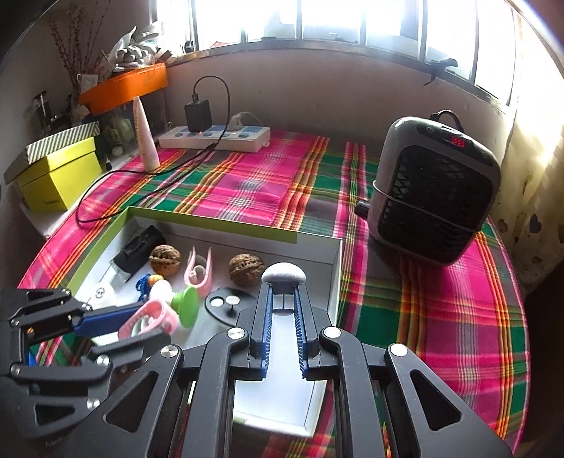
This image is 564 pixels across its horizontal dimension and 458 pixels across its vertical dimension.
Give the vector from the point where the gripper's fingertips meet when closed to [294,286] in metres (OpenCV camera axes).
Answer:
(0.007, -0.009, -0.011)

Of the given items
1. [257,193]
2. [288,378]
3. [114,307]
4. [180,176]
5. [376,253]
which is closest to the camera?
[114,307]

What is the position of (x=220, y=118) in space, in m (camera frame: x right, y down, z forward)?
(-0.160, -0.311, 0.500)

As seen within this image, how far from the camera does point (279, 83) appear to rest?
1.336ft

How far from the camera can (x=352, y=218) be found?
0.23 metres

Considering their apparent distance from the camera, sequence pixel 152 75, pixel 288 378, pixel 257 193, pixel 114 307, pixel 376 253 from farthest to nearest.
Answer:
pixel 152 75
pixel 257 193
pixel 376 253
pixel 288 378
pixel 114 307

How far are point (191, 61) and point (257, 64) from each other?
0.19 metres

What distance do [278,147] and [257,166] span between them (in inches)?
3.20

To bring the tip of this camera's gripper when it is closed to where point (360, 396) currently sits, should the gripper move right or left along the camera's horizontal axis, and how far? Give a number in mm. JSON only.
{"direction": "right", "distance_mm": 22}

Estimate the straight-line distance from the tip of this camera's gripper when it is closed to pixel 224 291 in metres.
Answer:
0.06

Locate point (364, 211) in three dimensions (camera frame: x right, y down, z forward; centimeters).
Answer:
(9.8, -2.9, 24.0)

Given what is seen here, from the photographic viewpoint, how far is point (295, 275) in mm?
118

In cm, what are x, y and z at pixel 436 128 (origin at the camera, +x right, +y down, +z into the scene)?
(12.1, -8.4, 12.0)

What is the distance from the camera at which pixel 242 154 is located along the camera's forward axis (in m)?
0.36

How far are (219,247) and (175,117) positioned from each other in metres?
0.54

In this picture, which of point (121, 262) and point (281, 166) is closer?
point (121, 262)

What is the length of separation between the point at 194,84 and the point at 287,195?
0.46m

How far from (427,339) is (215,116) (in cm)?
61.8

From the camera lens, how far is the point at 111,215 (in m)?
0.25

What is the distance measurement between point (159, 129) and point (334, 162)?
50.1 centimetres

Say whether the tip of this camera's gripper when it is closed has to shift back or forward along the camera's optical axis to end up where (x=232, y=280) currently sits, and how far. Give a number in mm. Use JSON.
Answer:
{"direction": "forward", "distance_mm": 43}

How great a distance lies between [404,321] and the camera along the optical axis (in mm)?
152

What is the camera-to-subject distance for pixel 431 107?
1.067 ft

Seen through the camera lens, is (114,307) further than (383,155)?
No

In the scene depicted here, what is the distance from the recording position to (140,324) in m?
0.11

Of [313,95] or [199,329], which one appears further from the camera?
[313,95]

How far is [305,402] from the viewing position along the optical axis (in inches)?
4.49
